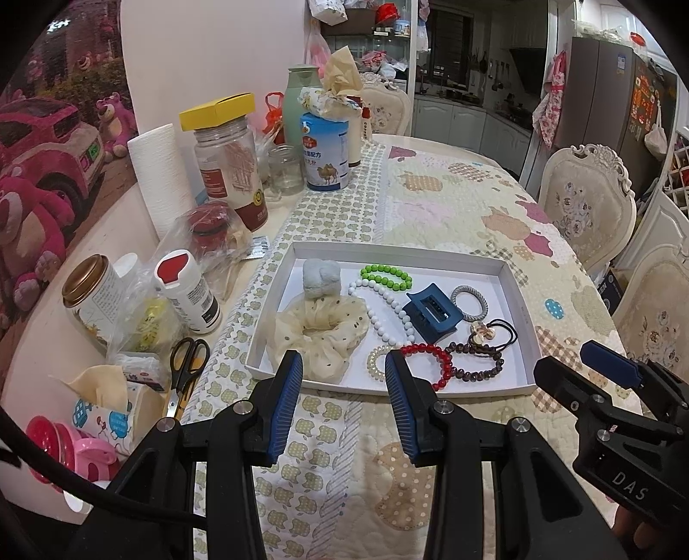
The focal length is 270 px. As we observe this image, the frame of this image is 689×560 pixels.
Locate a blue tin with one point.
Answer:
(325, 151)

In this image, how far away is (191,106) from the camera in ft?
1.229

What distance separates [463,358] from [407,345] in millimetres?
74

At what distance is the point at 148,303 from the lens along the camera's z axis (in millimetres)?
271

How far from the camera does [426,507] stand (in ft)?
0.595

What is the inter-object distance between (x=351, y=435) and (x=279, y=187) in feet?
1.711

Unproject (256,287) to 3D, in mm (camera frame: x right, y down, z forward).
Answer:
(-127, -3, 371)

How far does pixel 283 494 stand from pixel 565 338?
426 millimetres

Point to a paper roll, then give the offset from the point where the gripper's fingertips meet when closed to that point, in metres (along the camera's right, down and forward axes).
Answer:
(162, 181), offset (-0.278, -0.200, 0.179)

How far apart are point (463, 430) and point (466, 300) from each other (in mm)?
314

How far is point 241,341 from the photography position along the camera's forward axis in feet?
1.017

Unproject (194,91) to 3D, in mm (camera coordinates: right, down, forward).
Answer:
(-308, -407, 364)

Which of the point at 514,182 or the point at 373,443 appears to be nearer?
the point at 373,443

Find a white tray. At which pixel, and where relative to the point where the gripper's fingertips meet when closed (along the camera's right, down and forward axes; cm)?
[515, 323], offset (24.0, 1.2, 18.3)

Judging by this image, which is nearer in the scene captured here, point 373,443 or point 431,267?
point 373,443

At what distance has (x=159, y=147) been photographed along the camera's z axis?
0.275 metres

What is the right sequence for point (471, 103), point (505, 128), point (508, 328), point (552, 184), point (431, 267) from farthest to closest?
1. point (471, 103)
2. point (505, 128)
3. point (552, 184)
4. point (431, 267)
5. point (508, 328)

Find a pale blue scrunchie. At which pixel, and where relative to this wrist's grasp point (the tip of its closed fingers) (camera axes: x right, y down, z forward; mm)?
[321, 280], offset (-26, -45, 166)

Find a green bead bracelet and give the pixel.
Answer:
(386, 276)

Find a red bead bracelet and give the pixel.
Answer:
(435, 360)

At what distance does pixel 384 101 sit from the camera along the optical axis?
1209 millimetres

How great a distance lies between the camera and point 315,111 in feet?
1.357

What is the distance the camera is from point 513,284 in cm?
33.4
